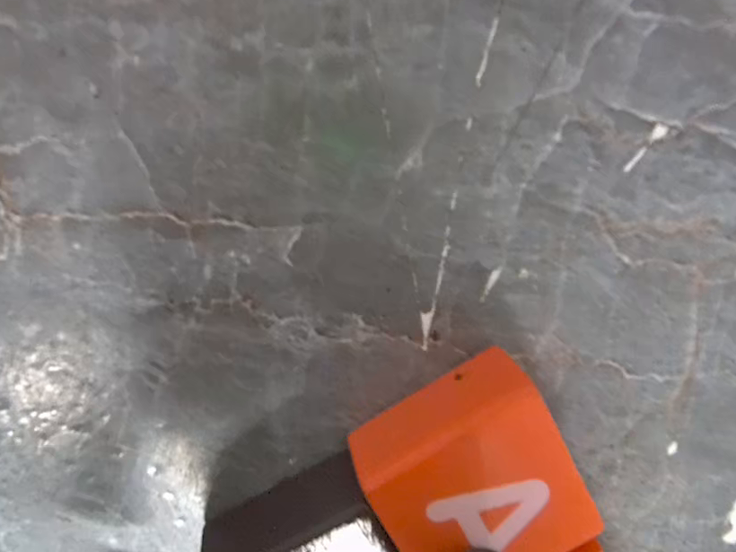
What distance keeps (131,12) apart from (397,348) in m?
0.06

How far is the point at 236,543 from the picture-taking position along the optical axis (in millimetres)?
99

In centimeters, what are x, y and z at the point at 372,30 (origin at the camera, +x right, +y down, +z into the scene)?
(0.0, -3.4, 8.8)

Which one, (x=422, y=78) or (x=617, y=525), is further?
(x=617, y=525)

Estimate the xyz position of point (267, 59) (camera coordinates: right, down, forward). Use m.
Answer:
(-0.015, -0.030, 0.086)

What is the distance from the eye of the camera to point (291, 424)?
104 millimetres

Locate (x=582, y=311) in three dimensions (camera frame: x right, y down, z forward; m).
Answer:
(0.035, 0.005, 0.108)

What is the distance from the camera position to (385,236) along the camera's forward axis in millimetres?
97

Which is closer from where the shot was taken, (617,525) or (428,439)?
(428,439)

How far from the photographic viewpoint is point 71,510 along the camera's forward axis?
0.330 feet

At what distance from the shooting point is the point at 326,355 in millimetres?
101

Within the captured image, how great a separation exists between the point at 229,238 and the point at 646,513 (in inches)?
3.66

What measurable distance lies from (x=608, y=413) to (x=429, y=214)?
49 millimetres

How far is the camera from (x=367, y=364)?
10.4 cm

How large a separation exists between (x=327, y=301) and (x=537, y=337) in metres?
0.04

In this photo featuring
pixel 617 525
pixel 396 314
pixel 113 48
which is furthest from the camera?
pixel 617 525

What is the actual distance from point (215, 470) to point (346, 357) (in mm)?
30

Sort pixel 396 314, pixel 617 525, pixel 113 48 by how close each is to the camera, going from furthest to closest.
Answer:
pixel 617 525, pixel 396 314, pixel 113 48

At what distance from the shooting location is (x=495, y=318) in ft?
0.35

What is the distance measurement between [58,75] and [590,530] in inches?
4.13

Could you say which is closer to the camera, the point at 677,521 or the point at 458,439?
the point at 458,439

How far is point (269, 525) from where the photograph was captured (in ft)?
0.33

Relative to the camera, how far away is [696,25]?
9.8 cm
